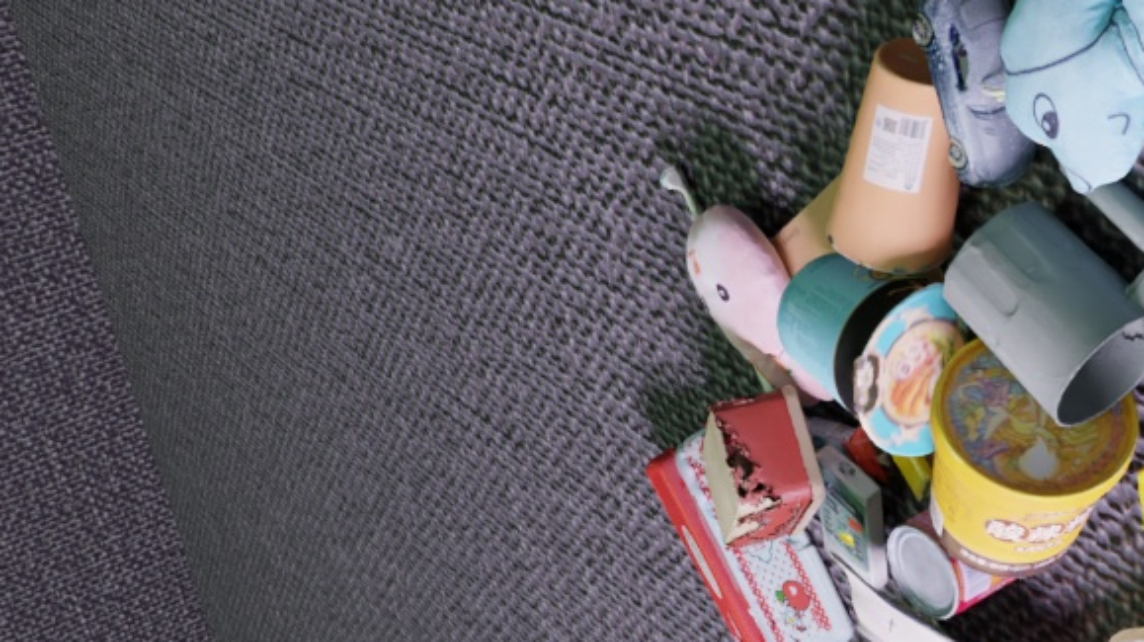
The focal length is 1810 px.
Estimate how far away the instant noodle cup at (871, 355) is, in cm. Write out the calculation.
Edge pixels: (783, 291), (962, 342)
Real size ~ 11.6 cm
Apparent size = sqrt((962 - 783)**2 + (342 - 291)**2) = 186 px
Distance = focal length * real size / apparent size = 1810 * 11.6 / 186 = 112.9 cm
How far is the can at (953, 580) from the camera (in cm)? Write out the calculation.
Edge pixels: (888, 532), (980, 602)
Real size ~ 7.3 cm
Apparent size = sqrt((980 - 888)**2 + (602 - 532)**2) = 116 px
Distance = focal length * real size / apparent size = 1810 * 7.3 / 116 = 113.9 cm
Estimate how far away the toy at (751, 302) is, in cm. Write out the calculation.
Edge pixels: (702, 212), (816, 399)
Real size ~ 15.5 cm
Apparent size = sqrt((816 - 702)**2 + (399 - 212)**2) = 219 px
Distance = focal length * real size / apparent size = 1810 * 15.5 / 219 = 128.1 cm
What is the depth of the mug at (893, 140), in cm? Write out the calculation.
Edge pixels: (916, 43), (864, 266)
Real size ~ 13.5 cm
Apparent size = sqrt((916 - 864)**2 + (266 - 43)**2) = 229 px
Distance = focal length * real size / apparent size = 1810 * 13.5 / 229 = 106.7 cm
